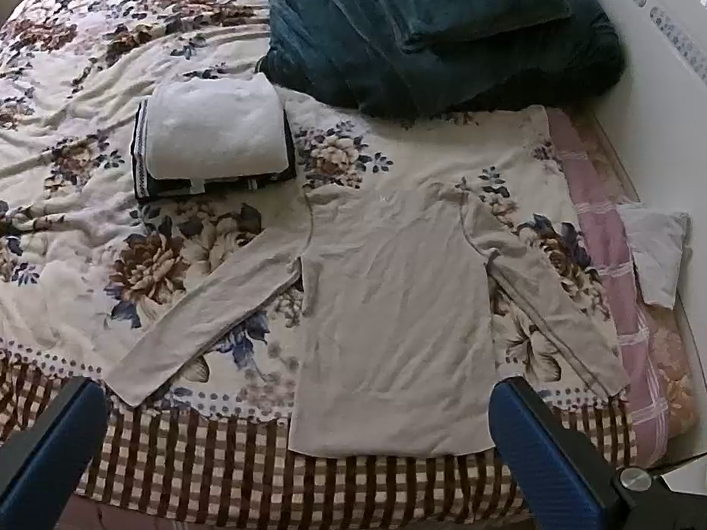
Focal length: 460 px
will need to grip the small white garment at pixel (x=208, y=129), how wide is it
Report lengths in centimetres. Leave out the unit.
26.6
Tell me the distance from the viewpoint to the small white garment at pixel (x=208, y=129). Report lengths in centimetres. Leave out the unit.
85.3
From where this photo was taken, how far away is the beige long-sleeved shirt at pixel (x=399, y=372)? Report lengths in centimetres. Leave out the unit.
74.6
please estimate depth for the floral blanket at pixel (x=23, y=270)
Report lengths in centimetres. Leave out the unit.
87.0
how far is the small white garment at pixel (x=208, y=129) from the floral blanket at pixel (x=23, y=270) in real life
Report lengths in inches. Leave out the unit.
19.7
